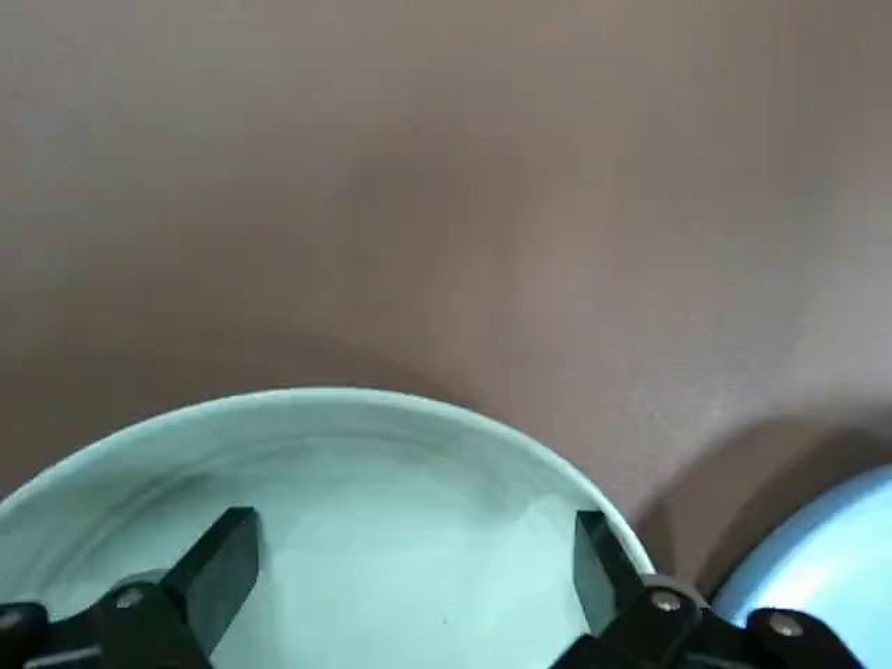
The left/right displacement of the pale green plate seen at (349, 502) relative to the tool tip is 18 mm left.
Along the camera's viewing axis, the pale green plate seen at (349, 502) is 145 mm out.
